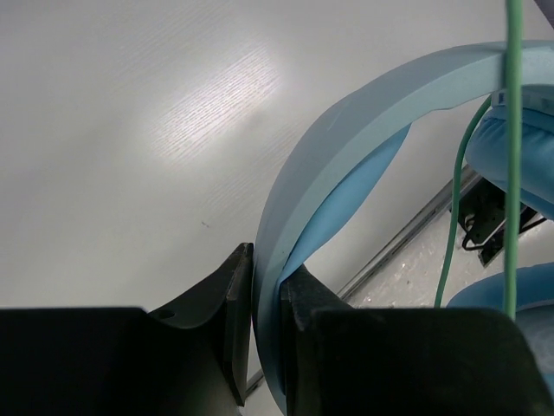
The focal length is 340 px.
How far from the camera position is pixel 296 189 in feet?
0.34

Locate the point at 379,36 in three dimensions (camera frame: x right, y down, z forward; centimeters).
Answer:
(15.0, -26.3, 50.3)

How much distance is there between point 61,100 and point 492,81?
0.45 metres

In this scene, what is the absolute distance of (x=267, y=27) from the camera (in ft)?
1.52

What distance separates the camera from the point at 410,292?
1.590 ft

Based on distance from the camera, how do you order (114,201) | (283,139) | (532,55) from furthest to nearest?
(283,139), (114,201), (532,55)

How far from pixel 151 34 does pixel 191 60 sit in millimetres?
58

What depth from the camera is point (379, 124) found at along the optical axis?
9.5 centimetres

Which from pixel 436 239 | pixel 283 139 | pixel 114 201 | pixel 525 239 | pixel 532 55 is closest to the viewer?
pixel 532 55

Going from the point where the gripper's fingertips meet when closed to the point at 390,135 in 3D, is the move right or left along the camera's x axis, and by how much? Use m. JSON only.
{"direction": "right", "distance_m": 0.038}

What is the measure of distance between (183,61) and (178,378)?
0.46 m

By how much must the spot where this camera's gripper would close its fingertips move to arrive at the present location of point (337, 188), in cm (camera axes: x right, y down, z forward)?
(2.4, -2.4, -4.5)

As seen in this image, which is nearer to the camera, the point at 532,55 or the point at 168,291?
the point at 532,55

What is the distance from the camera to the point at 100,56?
0.41m

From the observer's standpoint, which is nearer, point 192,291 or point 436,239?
point 192,291

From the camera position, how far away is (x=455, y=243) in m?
0.51

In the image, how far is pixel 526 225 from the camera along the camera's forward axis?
53.8cm

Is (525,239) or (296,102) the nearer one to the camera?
(296,102)

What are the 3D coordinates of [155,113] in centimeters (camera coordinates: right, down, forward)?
(-15.5, -12.5, 42.2)

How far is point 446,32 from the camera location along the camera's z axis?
53.1 centimetres

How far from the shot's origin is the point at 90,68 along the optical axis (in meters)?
0.41

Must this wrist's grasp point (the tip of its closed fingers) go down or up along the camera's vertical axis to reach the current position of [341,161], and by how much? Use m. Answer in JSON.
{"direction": "up", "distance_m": 0.031}

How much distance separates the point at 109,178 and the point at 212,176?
122mm

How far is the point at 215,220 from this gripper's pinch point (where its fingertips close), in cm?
29.2

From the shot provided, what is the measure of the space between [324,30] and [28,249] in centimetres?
47.2

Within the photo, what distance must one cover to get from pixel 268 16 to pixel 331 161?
1.472 feet

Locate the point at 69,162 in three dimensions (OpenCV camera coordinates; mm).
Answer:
(-248, -59, 396)
